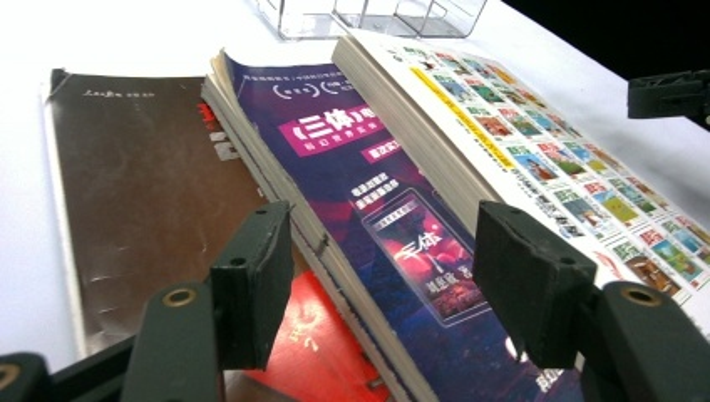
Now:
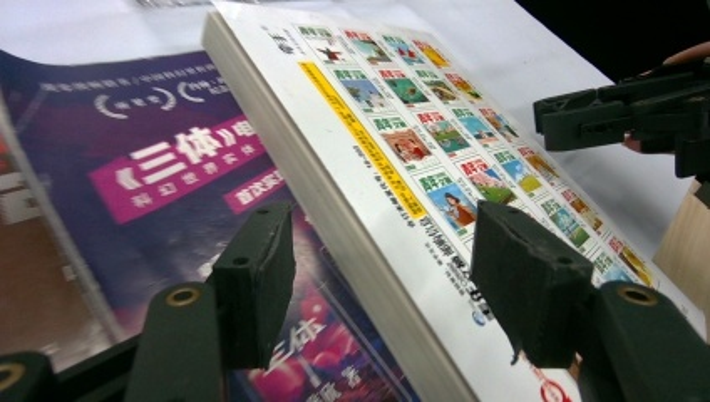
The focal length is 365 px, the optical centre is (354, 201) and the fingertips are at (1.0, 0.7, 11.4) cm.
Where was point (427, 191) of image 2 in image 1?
[513, 155]
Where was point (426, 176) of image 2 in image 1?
[510, 146]
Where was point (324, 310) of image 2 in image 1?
[440, 229]
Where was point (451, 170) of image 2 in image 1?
[529, 145]
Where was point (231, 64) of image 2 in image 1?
[358, 68]
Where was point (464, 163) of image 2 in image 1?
[539, 143]
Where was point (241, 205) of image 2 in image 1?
[373, 158]
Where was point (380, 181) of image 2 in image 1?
[478, 142]
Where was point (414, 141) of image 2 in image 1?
[498, 124]
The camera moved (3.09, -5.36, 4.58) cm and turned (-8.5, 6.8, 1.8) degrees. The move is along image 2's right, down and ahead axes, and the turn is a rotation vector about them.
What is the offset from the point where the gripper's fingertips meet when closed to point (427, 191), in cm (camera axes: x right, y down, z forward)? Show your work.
Match in image 1: (513, 155)
Lens distortion: small
Corrected for the turn = (513, 155) rotated by (8.5, -6.8, -1.8) degrees = (465, 97)
Disparity in y = 97 - 191 = -94 px
Pixels from centre = 97 - 201 = -104 px
Depth = (focal length * move down - pixels from centre * move ahead) / disparity = (365 * (-5.36) - (-104) * 4.58) / (-94) = (-1956.4 - (-476.32)) / (-94) = -1480.08 / (-94) = 15.7 cm
Right of the camera = (x - centre x) * depth / focal length = (427 - 354) * 15.7 / 365 = 3.1 cm
Down from the camera = (y - centre y) * depth / focal length = (191 - 201) * 15.7 / 365 = -0.4 cm
Offset = (right, down, depth) - fingertips = (3.1, -0.4, 15.7) - (1.0, 0.7, 11.4) = (2.1, -1.1, 4.3) cm
Would the fingertips close on that exact spot? no
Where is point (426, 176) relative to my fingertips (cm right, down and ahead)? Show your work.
Match in image 1: (510, 146)
Lens distortion: small
Corrected for the turn = (510, 146) rotated by (8.5, -6.8, -1.8) degrees = (463, 88)
Disparity in y = 88 - 176 = -88 px
Pixels from centre = 88 - 201 = -113 px
Depth = (focal length * move down - pixels from centre * move ahead) / disparity = (365 * (-5.36) - (-113) * 4.58) / (-88) = (-1956.4 - (-517.54)) / (-88) = -1438.86 / (-88) = 16.4 cm
Right of the camera = (x - centre x) * depth / focal length = (426 - 354) * 16.4 / 365 = 3.2 cm
Down from the camera = (y - centre y) * depth / focal length = (176 - 201) * 16.4 / 365 = -1.1 cm
Offset = (right, down, depth) - fingertips = (3.2, -1.1, 16.4) - (1.0, 0.7, 11.4) = (2.2, -1.8, 5.0) cm
Would the fingertips close on that exact spot? no
